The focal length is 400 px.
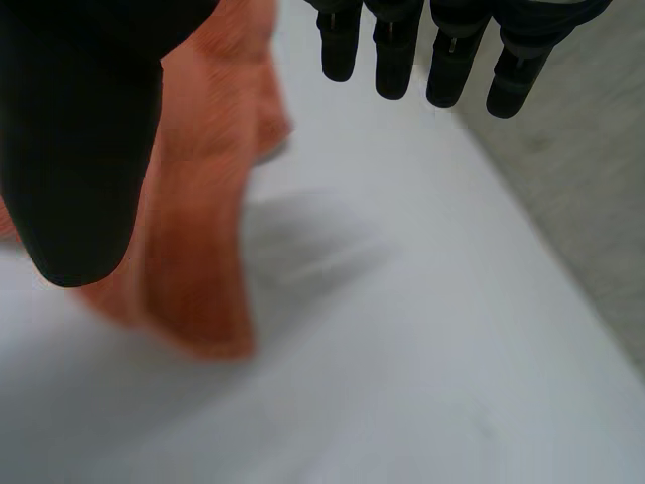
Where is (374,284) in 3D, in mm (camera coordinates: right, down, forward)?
(43, 36, 308)

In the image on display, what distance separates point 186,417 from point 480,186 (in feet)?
1.616

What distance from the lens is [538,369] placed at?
0.390 m

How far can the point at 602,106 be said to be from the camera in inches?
20.46

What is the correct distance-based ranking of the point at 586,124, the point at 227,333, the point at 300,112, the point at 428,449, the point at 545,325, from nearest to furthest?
the point at 227,333 < the point at 428,449 < the point at 300,112 < the point at 545,325 < the point at 586,124

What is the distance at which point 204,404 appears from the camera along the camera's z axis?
0.191 m

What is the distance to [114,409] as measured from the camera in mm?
169

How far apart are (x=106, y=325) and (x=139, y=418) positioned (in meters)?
0.045

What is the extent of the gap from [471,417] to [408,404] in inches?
2.58

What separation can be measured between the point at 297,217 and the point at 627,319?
53.4cm

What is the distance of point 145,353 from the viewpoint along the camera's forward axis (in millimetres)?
188

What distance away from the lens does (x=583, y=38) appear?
1.696 ft

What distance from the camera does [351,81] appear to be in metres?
0.466

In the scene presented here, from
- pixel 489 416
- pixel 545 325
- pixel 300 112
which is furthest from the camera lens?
pixel 545 325

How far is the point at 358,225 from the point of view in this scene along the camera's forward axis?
0.334 m

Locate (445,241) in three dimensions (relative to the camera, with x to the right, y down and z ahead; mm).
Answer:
(131, 3, 408)

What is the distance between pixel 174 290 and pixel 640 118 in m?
0.589

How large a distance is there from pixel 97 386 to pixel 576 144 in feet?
2.042

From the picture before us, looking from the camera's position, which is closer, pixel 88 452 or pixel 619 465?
pixel 88 452

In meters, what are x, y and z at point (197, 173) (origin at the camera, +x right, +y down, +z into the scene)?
(-0.079, -0.042, 0.258)

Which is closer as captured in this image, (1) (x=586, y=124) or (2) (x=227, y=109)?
(2) (x=227, y=109)

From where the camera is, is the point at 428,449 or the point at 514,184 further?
the point at 514,184

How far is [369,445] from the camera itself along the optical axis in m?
0.234
